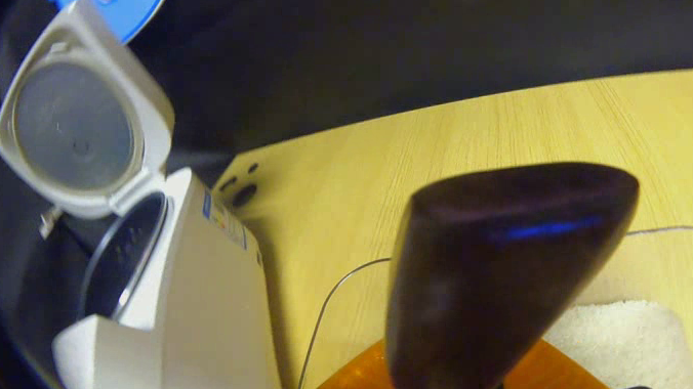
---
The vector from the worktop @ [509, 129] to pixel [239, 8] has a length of 0.360 metres.
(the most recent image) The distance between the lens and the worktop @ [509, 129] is 0.343 metres.
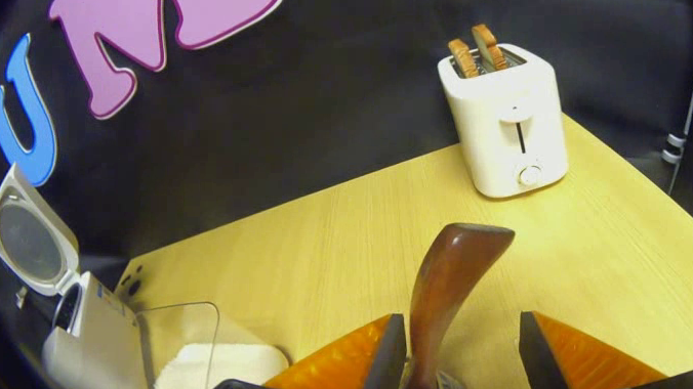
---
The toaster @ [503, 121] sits 0.292 metres from the camera.
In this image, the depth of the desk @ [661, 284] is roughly 0.173 metres.
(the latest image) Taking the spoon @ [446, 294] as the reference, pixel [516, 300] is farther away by 0.128 metres.
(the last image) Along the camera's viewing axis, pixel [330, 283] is 0.396 metres out.
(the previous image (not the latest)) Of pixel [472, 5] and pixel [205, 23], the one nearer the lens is pixel [472, 5].
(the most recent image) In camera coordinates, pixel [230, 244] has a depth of 0.590 metres.
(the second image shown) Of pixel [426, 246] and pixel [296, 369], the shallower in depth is pixel [296, 369].
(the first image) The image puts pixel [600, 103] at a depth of 0.289 metres.
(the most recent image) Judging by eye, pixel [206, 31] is 0.348 metres from the camera.
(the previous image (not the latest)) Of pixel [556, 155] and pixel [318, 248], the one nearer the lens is pixel [556, 155].
